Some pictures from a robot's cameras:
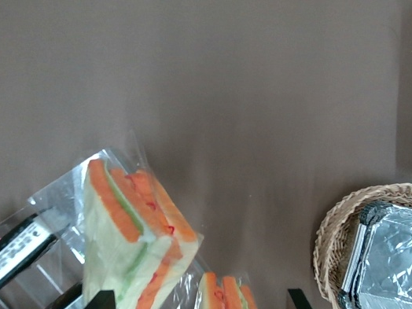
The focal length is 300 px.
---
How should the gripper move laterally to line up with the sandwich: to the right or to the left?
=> left
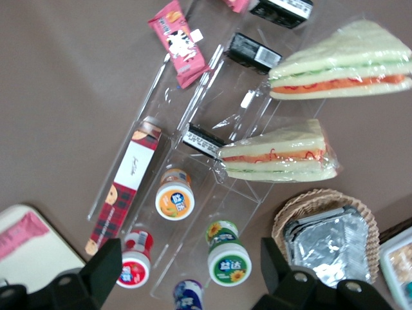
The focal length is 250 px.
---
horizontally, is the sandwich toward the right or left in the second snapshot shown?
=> right
